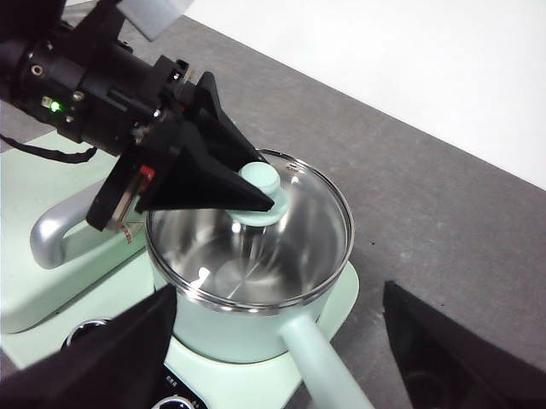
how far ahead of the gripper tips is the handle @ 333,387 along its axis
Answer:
Something like 7.8 cm.
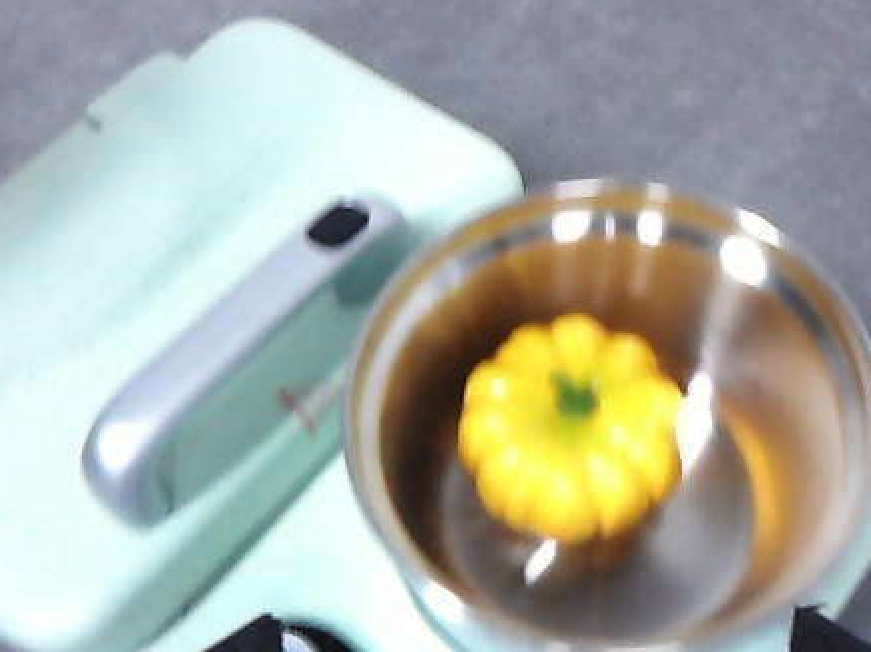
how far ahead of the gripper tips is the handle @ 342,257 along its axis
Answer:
Something like 19.8 cm.
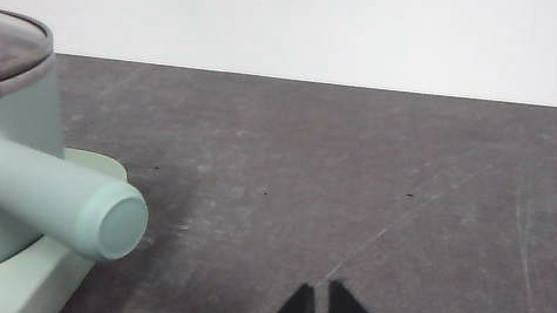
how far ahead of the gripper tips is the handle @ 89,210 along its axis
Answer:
Something like 7.0 cm.
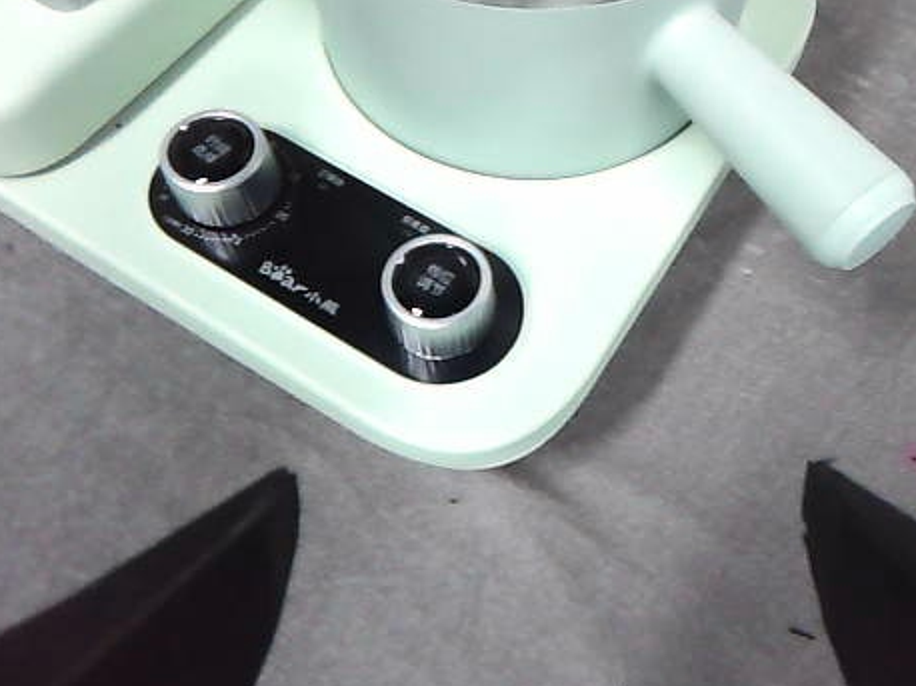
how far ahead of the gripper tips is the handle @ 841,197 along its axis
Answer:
Something like 11.8 cm.
